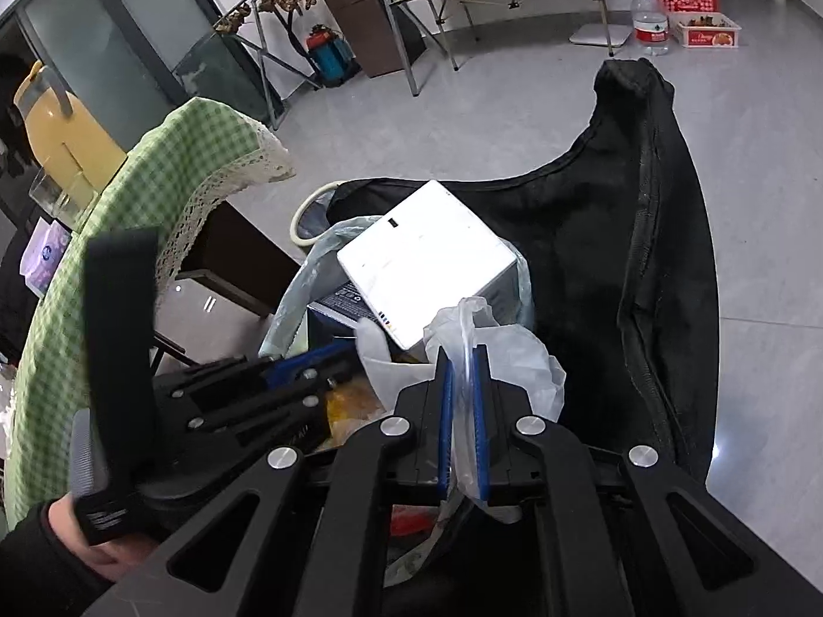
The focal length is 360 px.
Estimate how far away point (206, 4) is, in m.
1.582
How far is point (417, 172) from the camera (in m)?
1.310
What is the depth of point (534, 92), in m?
1.361
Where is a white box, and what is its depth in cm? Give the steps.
Position in the image: (430, 254)
Edges: (379, 318), (491, 232)
Apparent span = sqrt((491 - 379)^2 + (318 - 232)^2) = 141 px
True span ≈ 7.2 cm
Distance from the camera = focal length * true span / apparent span = 360 * 7.2 / 141 = 18.4 cm
